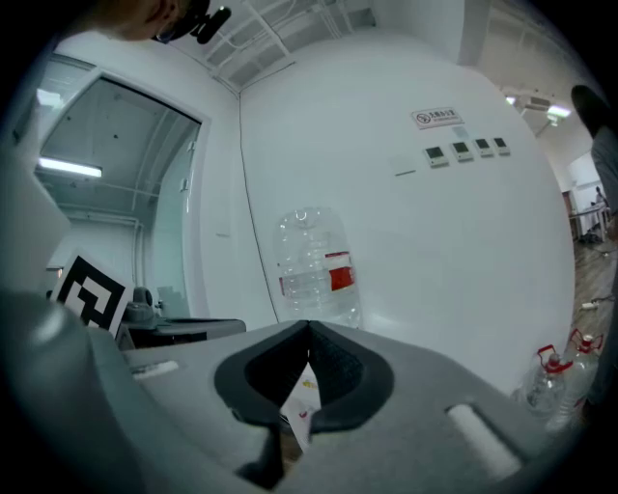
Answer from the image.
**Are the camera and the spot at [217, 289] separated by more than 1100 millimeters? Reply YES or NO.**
NO.

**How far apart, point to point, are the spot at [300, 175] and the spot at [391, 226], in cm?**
49.6 centimeters.

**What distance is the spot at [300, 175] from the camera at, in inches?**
27.5 inches.

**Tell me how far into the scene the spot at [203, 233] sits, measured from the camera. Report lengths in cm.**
74.1 centimeters.

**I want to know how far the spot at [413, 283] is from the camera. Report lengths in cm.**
47.1 centimeters.

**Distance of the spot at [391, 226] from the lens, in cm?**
51.7 centimeters.

